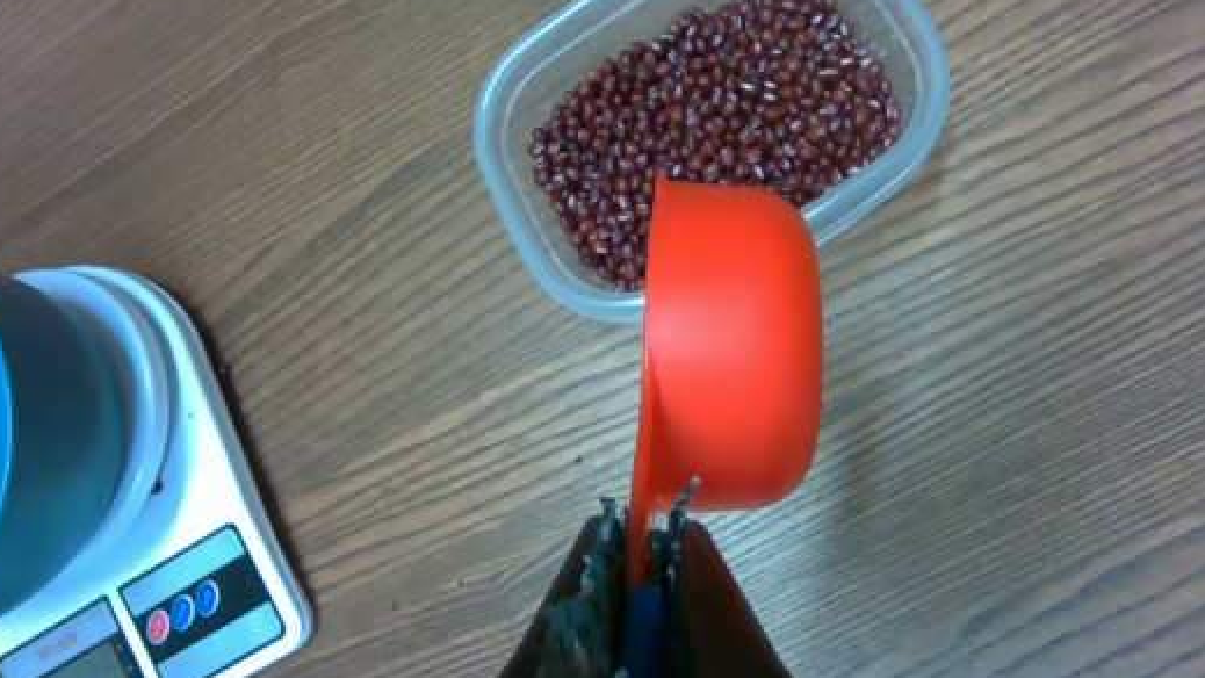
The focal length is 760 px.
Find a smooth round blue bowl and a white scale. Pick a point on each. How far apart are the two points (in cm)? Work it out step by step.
Smooth round blue bowl: pixel (24, 388), depth ≈ 27.2 cm
White scale: pixel (172, 611), depth ≈ 33.4 cm
Gap in the image plane ≈ 10.9 cm
Depth gap = 33.4 − 27.2 = 6.2 cm
Total distance = √(gap in the image plane² + depth gap²) = √(10.9² + 6.2²) = 12.5 cm
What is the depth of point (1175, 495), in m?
0.276
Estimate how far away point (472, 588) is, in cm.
32.7
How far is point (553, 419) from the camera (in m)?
0.330
